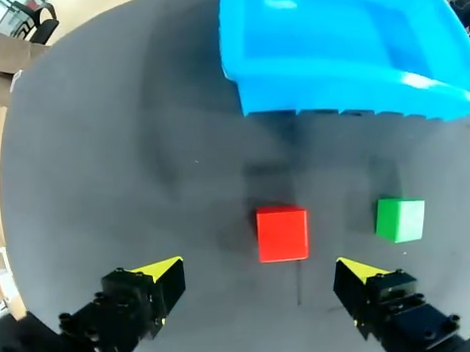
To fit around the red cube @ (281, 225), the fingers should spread 29 mm.
